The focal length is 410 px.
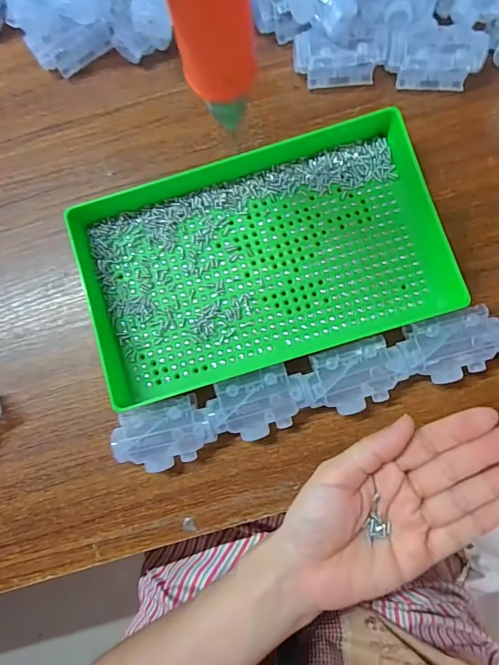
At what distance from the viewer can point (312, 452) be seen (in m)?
0.301

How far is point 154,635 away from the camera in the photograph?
276 millimetres

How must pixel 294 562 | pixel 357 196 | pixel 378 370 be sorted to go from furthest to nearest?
pixel 357 196 > pixel 378 370 > pixel 294 562

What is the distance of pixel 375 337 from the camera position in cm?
28.1

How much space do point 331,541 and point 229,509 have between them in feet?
0.272

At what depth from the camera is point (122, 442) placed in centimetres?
28.3

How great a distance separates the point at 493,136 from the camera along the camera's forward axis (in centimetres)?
32.1

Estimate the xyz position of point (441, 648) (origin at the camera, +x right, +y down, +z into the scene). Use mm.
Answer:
(163, 269, 351)

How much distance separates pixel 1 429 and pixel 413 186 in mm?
356

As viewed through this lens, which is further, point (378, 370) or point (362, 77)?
point (362, 77)

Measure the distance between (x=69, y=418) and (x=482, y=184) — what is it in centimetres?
36.2

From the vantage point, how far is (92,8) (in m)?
0.296

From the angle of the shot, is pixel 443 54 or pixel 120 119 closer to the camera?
pixel 443 54

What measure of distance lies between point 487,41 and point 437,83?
0.127 feet

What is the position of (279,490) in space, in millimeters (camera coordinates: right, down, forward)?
(21, 114, 299)

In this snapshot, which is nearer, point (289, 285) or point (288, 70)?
point (289, 285)

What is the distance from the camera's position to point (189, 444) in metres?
0.285

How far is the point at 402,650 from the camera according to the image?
33.1cm

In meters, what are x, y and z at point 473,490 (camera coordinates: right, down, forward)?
(0.132, 0.093, 0.242)

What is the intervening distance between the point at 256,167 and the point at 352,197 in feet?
0.244

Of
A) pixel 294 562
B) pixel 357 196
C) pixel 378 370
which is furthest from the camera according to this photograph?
pixel 357 196

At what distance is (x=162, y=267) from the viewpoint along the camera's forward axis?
1.007 feet

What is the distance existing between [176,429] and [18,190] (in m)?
0.230
